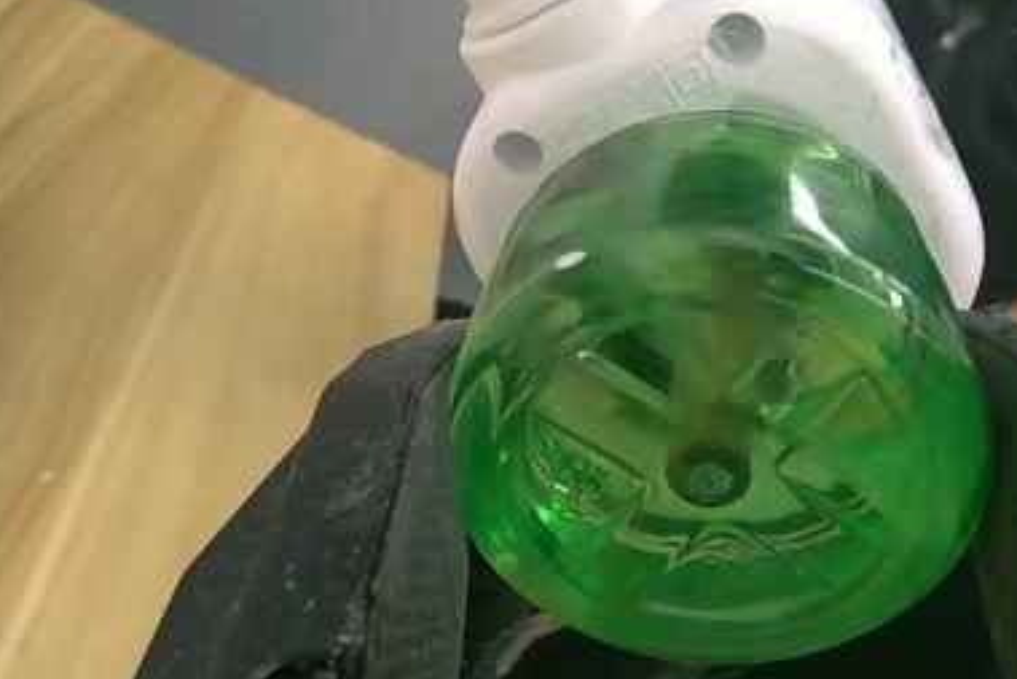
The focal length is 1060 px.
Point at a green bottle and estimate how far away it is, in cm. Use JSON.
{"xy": [723, 436], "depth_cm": 8.4}
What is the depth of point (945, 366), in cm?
8.0
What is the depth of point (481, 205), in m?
0.108
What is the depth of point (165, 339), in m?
0.342
